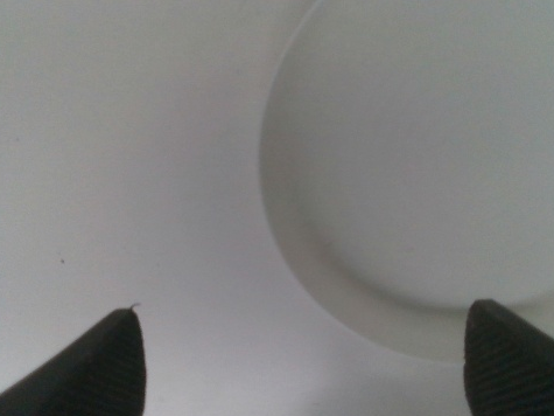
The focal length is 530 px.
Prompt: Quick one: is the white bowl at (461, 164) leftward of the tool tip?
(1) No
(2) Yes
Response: 1

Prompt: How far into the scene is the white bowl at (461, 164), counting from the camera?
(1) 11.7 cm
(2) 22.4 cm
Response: 2

